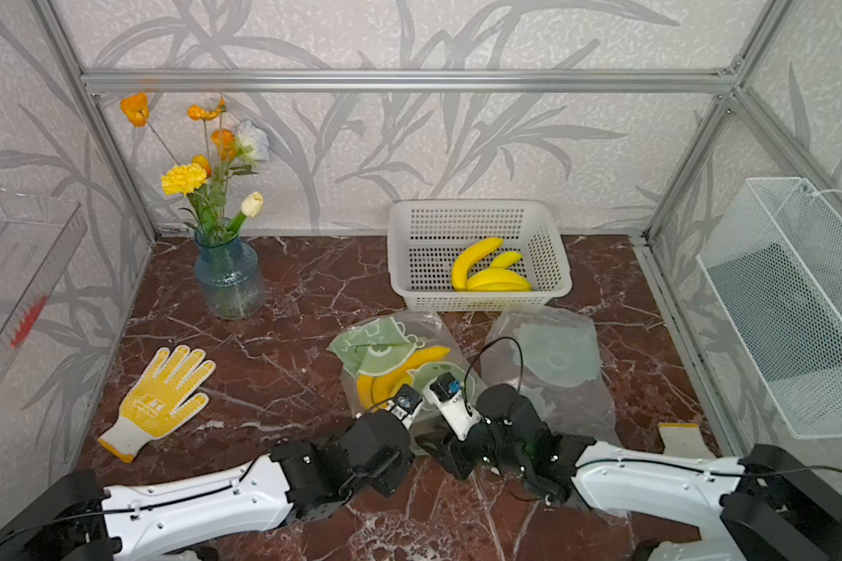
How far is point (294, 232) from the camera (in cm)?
128.2
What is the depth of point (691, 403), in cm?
96.1
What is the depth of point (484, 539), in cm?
81.4
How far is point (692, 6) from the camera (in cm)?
88.6
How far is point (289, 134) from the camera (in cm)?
107.2
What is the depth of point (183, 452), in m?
0.906
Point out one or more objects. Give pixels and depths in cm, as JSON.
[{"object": "yellow work glove", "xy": [164, 397], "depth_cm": 95.9}, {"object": "blue glass vase", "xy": [231, 279], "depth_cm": 100.3}, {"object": "artificial flower bouquet", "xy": [215, 212], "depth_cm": 97.4}, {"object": "white plastic basket", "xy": [428, 236], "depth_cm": 120.0}]
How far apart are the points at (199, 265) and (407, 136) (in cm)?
49.0
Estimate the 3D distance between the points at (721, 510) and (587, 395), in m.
0.525
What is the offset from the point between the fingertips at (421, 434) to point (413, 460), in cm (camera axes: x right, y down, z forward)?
-2.1, -0.4, -13.5
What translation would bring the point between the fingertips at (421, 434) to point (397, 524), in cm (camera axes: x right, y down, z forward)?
-3.9, 13.5, -2.4
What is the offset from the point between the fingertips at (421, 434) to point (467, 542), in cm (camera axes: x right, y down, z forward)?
6.7, 15.5, -4.1
